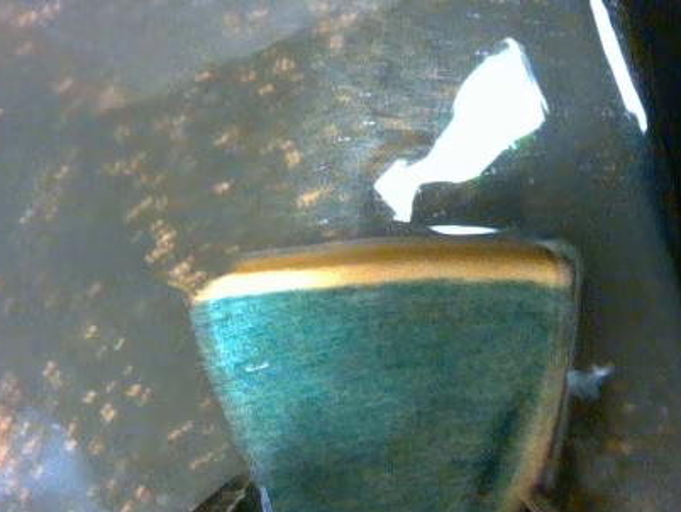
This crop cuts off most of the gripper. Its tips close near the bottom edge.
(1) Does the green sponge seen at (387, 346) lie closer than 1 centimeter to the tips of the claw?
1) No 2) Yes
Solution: 1
